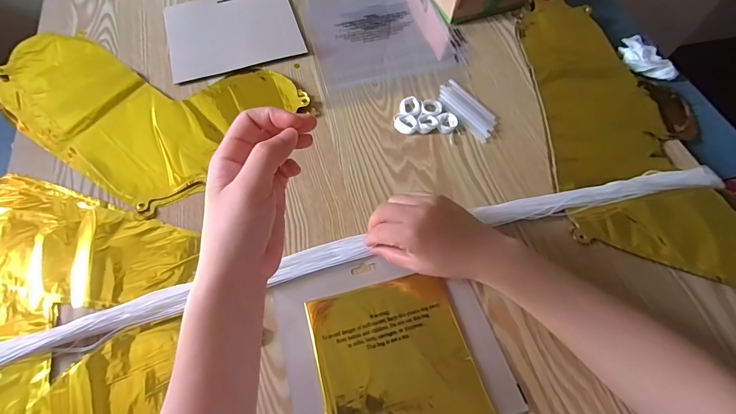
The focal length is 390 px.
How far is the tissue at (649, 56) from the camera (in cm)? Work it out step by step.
Opposite edges: (623, 38), (670, 81)
Physical size ≈ 8.7 cm
Apparent size = sqrt((670 - 623)^2 + (81 - 38)^2) = 64 px
Depth = focal length * physical size / apparent size = 390 * 8.7 / 64 = 53.0 cm
